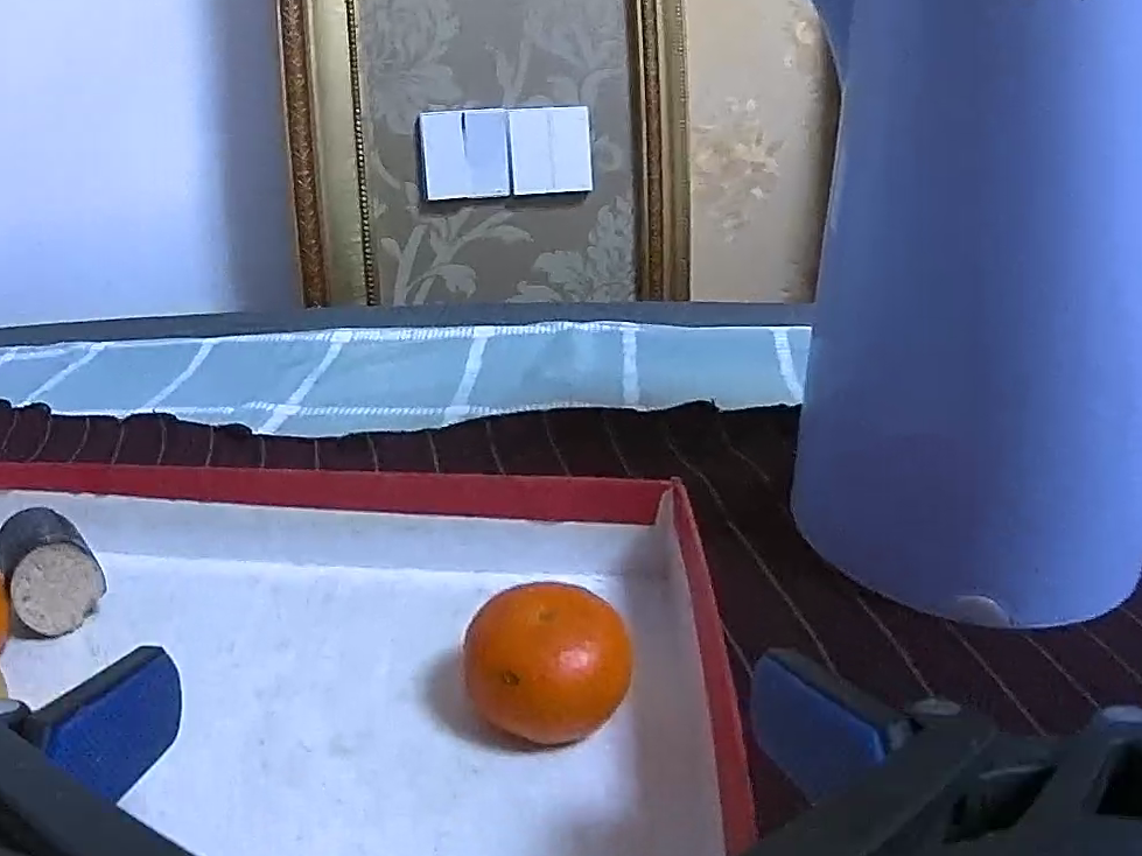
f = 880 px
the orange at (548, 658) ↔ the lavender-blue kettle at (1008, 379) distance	16 cm.
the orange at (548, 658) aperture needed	4 cm.
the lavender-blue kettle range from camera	22 cm.
